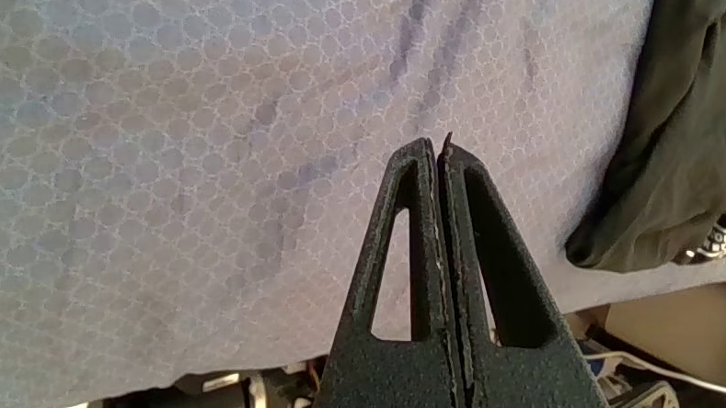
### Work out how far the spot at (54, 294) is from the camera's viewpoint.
0.180 m

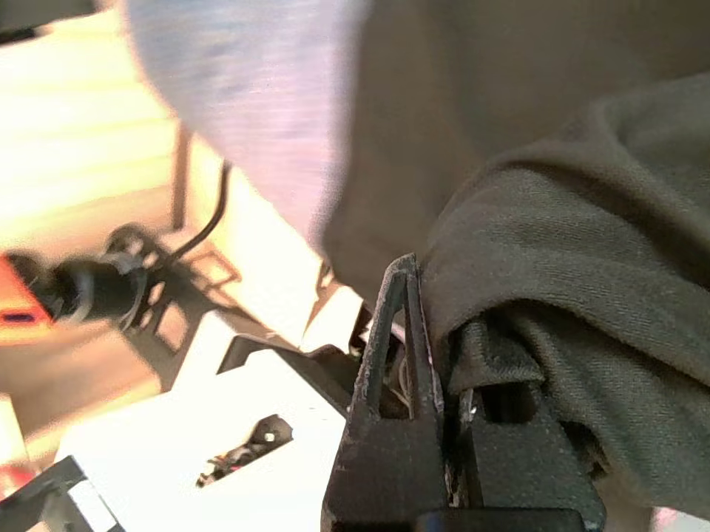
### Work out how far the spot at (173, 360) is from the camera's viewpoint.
0.653 m

